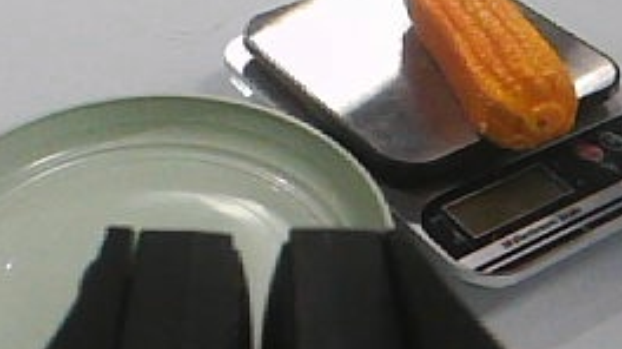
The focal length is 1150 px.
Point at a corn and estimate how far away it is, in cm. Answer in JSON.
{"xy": [493, 48], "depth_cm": 47.9}
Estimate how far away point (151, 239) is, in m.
0.11
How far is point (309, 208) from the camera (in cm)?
49.3
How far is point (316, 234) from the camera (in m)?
0.11
